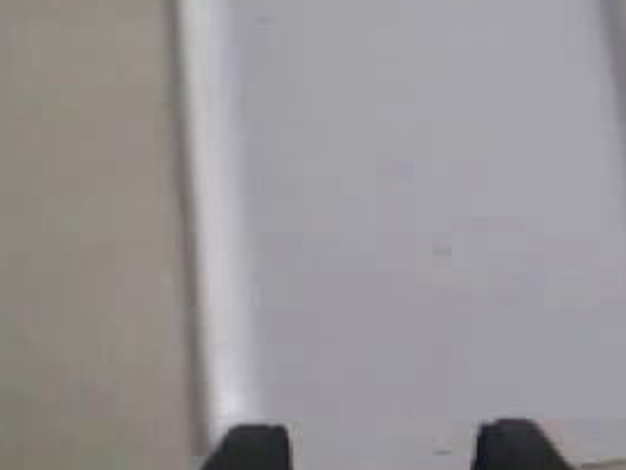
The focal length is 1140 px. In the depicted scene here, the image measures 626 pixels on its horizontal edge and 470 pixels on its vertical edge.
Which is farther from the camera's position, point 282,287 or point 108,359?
point 108,359

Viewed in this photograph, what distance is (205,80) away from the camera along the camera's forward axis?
0.469 m

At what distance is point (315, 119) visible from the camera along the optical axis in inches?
17.23

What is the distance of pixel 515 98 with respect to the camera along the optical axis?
38.9 cm

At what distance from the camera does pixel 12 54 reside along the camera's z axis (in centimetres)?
55.2

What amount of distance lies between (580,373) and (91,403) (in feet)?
0.713

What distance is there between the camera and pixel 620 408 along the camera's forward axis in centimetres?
35.1

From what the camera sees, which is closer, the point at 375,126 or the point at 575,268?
the point at 575,268

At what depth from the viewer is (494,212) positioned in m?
0.387

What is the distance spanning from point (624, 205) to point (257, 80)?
16.4 cm

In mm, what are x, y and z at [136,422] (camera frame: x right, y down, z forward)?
(-71, 75, 469)

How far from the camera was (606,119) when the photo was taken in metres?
0.368

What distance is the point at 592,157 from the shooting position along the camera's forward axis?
369mm

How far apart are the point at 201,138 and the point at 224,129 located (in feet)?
0.033

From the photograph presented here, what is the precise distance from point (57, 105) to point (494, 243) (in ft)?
0.776

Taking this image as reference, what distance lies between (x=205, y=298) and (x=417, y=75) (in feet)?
0.392

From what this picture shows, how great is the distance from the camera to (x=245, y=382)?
43.6 centimetres

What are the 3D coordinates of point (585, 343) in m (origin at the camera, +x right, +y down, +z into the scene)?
(0.086, 0.034, 0.361)

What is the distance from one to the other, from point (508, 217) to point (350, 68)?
0.091 metres

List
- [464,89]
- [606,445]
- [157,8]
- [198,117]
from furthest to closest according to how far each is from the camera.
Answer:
[157,8] > [198,117] > [464,89] > [606,445]

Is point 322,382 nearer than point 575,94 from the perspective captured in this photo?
No

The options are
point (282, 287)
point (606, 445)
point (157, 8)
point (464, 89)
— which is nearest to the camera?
point (606, 445)

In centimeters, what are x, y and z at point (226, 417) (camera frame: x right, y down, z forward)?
(-3.2, 6.8, 43.3)
